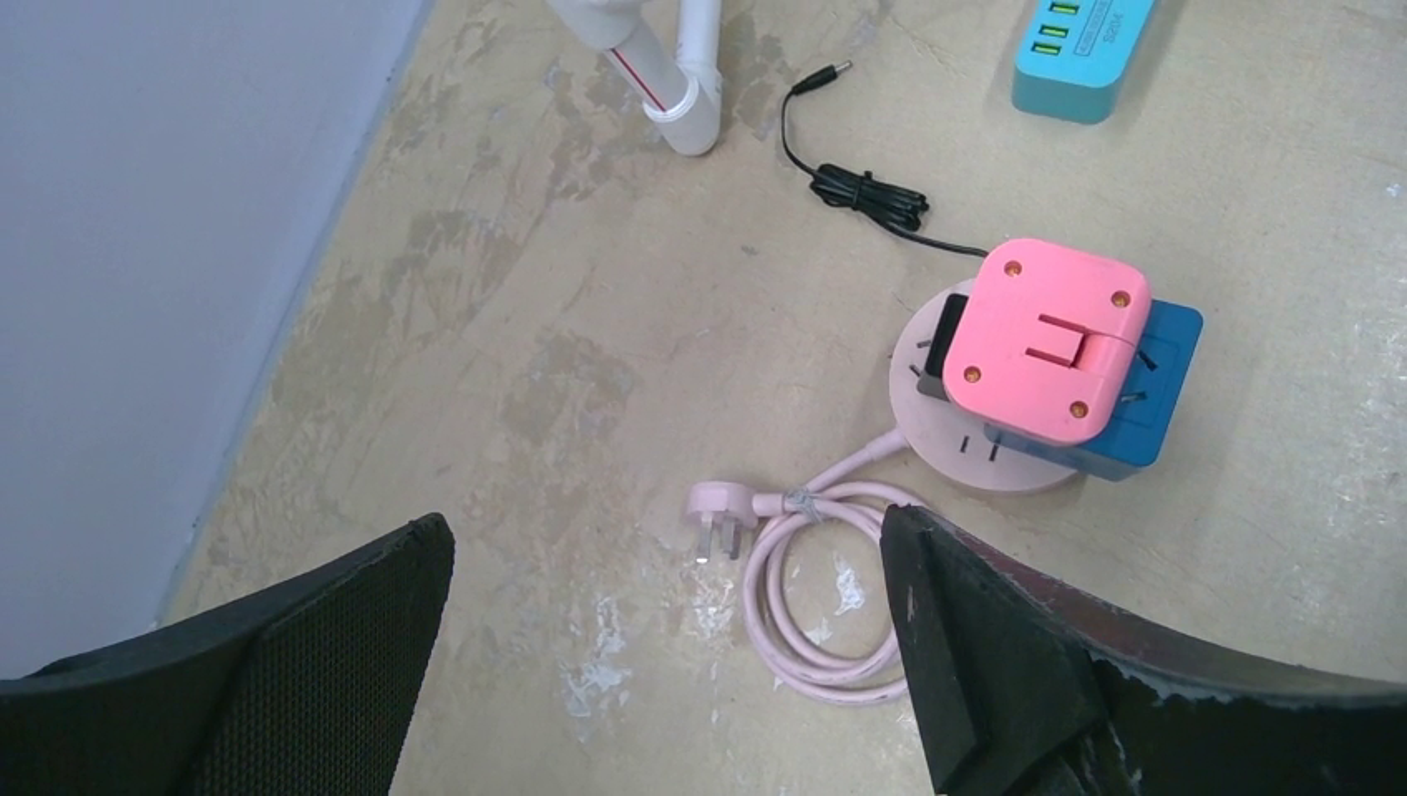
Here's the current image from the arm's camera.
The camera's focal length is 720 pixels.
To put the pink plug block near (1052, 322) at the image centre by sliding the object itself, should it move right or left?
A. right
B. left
B
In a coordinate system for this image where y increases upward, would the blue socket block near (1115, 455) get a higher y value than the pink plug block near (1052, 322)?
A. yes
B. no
B
